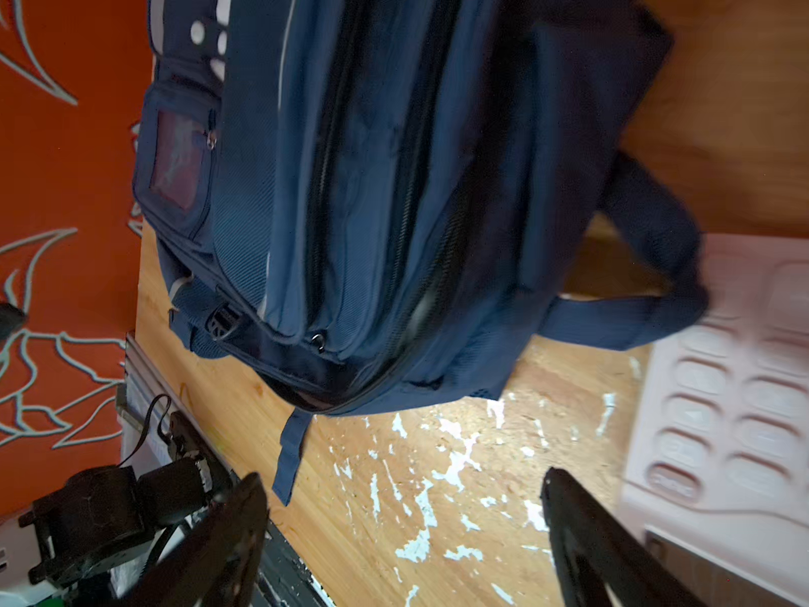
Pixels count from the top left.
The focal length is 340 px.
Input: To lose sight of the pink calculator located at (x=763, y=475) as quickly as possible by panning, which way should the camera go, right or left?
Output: left
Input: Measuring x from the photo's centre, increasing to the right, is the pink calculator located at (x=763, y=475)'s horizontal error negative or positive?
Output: positive
